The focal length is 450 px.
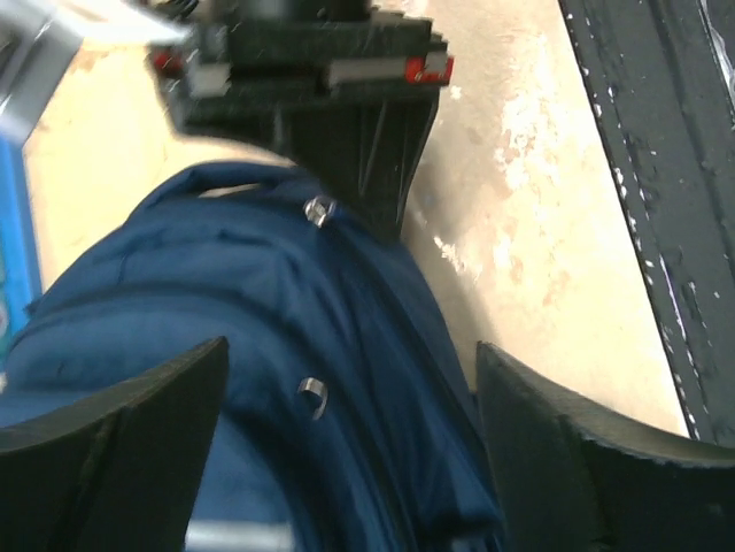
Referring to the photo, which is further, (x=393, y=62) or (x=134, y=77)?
(x=134, y=77)

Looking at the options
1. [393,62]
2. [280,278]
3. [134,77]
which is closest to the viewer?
[393,62]

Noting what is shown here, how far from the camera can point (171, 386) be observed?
0.107 m

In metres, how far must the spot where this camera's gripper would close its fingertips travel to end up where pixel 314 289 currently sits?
0.058

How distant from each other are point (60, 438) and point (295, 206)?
0.162 meters

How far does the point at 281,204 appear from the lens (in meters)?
0.221

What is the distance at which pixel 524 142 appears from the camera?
0.276 meters

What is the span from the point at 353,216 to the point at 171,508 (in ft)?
0.481

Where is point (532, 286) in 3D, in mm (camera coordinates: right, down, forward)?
(98, 5, 279)

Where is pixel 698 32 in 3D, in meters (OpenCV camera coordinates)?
(0.174, -0.132, 0.238)

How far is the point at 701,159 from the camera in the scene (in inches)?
9.53

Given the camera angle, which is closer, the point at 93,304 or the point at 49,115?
the point at 93,304

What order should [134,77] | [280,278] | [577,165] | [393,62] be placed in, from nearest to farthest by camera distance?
[393,62] → [280,278] → [577,165] → [134,77]

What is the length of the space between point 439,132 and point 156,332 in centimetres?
20.7

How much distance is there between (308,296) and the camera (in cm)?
19.8

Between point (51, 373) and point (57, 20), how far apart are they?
0.616 feet

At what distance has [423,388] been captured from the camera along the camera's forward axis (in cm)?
21.5

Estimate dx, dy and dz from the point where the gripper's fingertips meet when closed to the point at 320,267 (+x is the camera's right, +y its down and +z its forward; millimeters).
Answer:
(-16, -30, 52)

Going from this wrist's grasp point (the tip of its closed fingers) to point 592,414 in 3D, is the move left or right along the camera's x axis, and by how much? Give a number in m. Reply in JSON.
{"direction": "right", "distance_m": 0.052}

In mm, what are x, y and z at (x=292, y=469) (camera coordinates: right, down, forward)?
(-33, 76, 179)

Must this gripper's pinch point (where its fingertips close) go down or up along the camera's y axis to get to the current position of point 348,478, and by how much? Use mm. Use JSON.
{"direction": "down", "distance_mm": 59}

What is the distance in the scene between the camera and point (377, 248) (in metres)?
0.233

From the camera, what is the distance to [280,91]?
0.146 meters

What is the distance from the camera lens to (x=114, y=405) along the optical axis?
0.090 meters

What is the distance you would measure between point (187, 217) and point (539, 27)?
0.233 meters

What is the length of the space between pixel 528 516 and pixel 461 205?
0.220 metres
